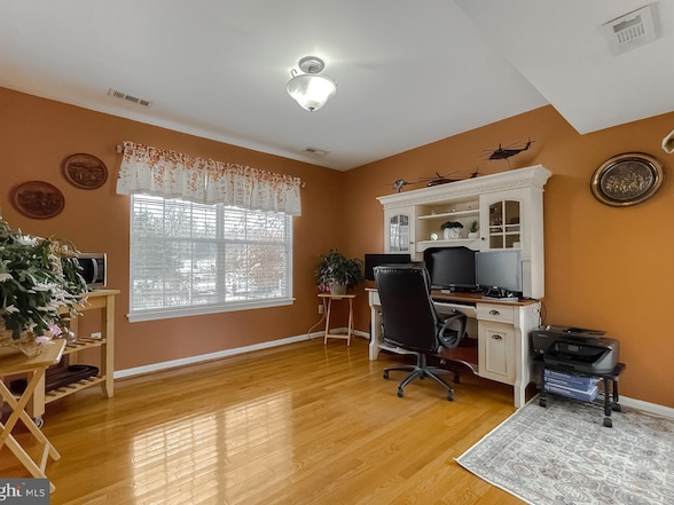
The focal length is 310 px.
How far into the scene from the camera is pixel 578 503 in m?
1.48

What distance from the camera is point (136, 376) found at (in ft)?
10.0

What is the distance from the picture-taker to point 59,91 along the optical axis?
260 cm

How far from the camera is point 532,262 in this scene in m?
2.76

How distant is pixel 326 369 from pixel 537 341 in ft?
6.36

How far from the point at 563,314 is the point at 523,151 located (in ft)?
5.16

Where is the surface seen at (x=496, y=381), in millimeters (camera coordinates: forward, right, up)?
(2893, 1472, -1195)

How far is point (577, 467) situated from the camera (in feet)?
5.69

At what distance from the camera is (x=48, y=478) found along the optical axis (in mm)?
1618

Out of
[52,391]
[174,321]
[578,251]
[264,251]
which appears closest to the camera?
[52,391]

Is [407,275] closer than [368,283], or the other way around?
[407,275]

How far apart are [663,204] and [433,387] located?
7.48 feet

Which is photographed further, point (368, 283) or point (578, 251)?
point (368, 283)

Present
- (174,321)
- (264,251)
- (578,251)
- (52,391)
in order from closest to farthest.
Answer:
1. (52,391)
2. (578,251)
3. (174,321)
4. (264,251)

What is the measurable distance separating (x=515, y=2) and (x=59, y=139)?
3.54 m

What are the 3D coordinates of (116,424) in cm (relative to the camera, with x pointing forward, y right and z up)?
(216, -154, -120)

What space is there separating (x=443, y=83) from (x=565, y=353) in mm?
2292

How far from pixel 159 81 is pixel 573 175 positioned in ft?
11.7

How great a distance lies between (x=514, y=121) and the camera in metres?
3.12

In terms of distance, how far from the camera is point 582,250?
2.71 meters

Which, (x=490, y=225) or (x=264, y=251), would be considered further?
(x=264, y=251)

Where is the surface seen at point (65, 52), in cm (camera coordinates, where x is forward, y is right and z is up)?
(211, -184, 136)

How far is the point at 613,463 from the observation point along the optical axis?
1.77 m
